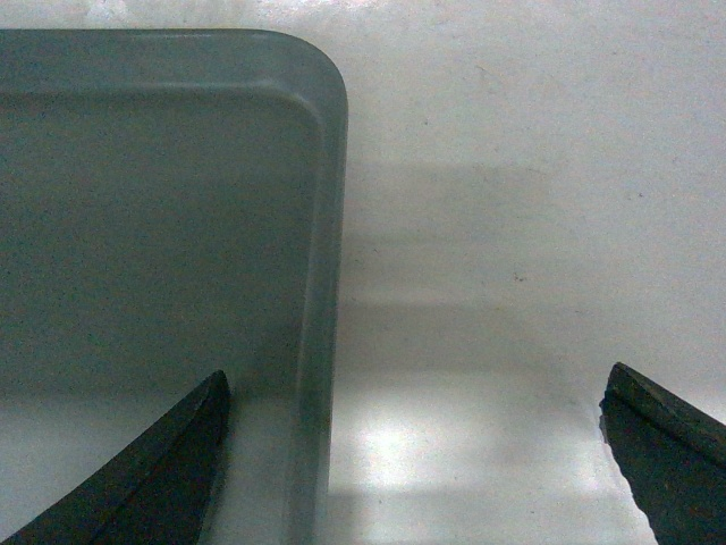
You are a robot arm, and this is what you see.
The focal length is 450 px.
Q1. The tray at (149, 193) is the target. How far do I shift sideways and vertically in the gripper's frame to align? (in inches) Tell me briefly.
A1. Shift 2.9 in to the left and 1.1 in up.

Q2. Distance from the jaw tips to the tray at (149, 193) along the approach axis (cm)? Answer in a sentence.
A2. The remaining forward travel before the fingers are even with the tray at (149, 193) is 4.6 cm.

